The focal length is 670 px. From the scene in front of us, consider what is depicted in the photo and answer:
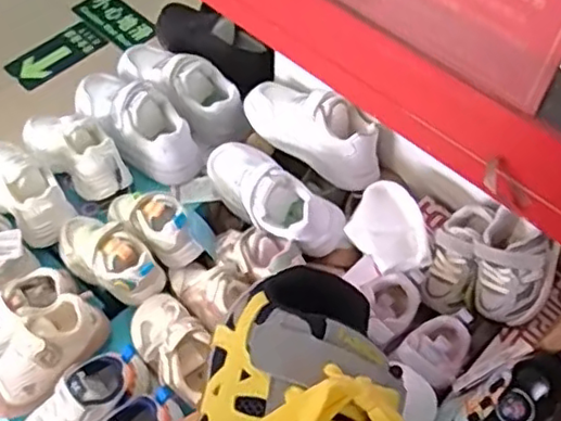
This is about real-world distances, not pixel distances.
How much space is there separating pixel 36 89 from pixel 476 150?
1726mm

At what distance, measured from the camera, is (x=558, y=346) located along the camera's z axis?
0.674 m

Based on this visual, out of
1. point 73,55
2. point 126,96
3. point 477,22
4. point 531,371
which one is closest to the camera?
point 477,22

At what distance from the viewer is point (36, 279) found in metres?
0.853

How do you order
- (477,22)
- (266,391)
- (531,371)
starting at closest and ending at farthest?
(266,391), (477,22), (531,371)

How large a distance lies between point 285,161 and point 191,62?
0.202 m

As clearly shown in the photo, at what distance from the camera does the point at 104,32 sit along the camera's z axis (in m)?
2.058

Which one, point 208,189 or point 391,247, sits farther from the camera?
point 208,189

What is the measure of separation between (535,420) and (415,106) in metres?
0.361

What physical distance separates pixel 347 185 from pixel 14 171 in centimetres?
45.1

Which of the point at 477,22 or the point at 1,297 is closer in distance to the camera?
the point at 477,22

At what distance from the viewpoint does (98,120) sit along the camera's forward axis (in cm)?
97.4

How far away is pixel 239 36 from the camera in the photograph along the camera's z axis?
1099mm

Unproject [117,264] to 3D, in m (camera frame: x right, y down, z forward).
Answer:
(-0.204, 0.067, 0.830)

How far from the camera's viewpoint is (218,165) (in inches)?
36.02

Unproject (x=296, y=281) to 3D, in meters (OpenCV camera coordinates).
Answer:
(0.008, 0.035, 0.325)

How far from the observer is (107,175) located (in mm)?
925

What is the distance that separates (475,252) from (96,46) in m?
1.588

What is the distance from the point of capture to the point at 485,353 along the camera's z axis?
74.7 cm

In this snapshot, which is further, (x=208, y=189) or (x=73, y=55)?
(x=73, y=55)

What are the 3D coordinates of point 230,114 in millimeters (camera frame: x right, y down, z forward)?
(-74, -142, 982)

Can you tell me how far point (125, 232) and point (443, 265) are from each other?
0.398 meters

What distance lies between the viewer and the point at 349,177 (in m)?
0.908
